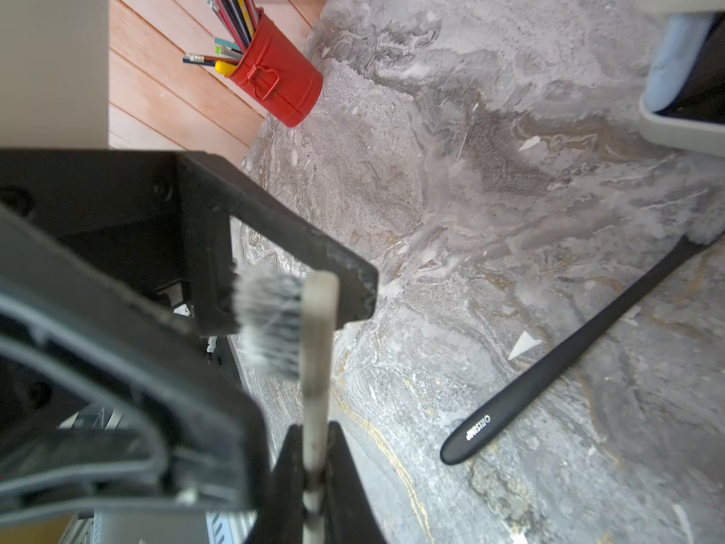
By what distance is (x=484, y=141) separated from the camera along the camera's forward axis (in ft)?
0.854

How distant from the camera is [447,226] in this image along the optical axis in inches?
10.16

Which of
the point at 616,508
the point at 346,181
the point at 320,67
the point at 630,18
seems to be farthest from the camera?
the point at 320,67

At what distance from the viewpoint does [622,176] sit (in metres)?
0.200

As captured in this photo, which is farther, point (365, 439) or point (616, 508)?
point (365, 439)

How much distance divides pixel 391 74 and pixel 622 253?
0.288 meters

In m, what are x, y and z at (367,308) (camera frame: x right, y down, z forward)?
(0.001, 0.010, 0.091)

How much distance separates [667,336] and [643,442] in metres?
0.048

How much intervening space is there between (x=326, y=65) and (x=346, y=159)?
20.5 cm

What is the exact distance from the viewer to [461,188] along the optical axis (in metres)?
0.260

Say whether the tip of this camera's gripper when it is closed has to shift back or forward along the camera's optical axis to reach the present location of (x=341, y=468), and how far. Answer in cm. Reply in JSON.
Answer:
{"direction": "back", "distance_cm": 2.1}

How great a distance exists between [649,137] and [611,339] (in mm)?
107

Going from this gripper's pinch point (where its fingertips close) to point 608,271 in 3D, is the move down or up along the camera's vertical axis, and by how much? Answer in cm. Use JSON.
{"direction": "up", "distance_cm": 5.0}

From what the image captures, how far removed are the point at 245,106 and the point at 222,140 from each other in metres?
0.080

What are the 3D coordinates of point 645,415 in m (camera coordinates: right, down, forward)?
(0.130, 0.062, 0.166)

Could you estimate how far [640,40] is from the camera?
21.5 centimetres

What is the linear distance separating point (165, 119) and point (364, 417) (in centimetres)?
60.9

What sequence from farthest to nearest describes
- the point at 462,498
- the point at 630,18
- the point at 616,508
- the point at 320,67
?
1. the point at 320,67
2. the point at 630,18
3. the point at 462,498
4. the point at 616,508

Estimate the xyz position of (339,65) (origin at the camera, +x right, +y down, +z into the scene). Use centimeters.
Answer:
(-3.7, -28.5, 44.6)

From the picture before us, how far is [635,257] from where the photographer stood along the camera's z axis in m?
0.185

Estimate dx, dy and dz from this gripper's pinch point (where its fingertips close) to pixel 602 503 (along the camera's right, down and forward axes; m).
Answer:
(0.126, 0.052, 0.070)

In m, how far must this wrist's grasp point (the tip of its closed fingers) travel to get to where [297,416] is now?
0.226

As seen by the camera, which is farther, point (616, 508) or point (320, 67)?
point (320, 67)

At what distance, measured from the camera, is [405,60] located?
35.2 centimetres

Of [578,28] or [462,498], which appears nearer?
[462,498]

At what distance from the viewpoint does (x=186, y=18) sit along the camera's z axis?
0.484m

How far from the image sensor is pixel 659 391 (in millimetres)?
166
